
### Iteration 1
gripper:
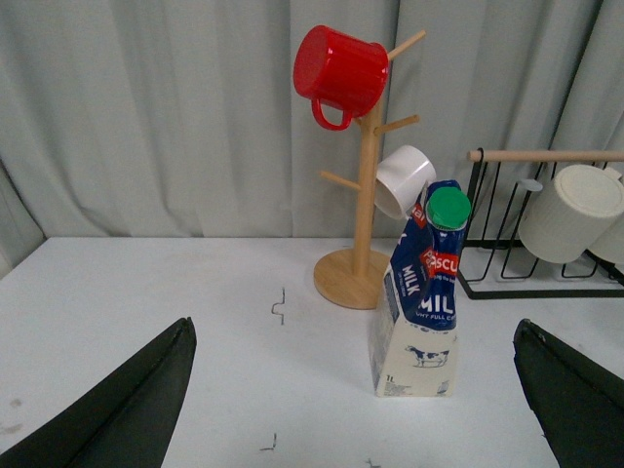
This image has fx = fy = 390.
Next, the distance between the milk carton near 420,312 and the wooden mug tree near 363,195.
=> Taking depth into account, the milk carton near 420,312 and the wooden mug tree near 363,195 are 0.194 metres apart.
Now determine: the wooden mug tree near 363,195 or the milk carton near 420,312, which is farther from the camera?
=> Comparing the milk carton near 420,312 and the wooden mug tree near 363,195, the more distant object is the wooden mug tree.
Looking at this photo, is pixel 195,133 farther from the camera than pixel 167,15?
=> yes

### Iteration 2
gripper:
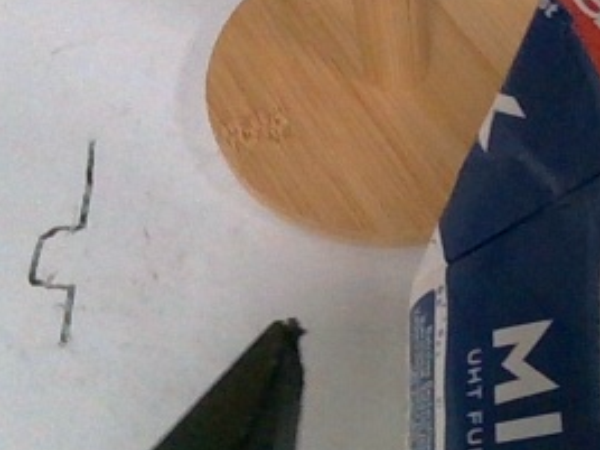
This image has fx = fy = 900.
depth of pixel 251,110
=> The range from the camera to pixel 251,110 is 0.292 metres.
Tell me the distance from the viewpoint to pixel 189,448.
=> The camera sees pixel 189,448 at a depth of 0.082 metres.
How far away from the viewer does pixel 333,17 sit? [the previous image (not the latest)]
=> The z-distance from the camera to pixel 333,17 is 0.434 metres.
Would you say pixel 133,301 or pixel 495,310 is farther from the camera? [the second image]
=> Comparing pixel 133,301 with pixel 495,310, the object at greater depth is pixel 133,301.
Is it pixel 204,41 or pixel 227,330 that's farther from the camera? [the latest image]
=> Of pixel 204,41 and pixel 227,330, the camera is farther from pixel 204,41.
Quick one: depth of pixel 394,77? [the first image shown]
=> Seen from the camera, pixel 394,77 lies at a depth of 0.469 metres.
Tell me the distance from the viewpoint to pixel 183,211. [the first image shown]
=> The camera's distance to pixel 183,211 comes out to 0.595 metres.
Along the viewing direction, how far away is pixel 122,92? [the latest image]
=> The camera depth at pixel 122,92 is 0.321 metres.
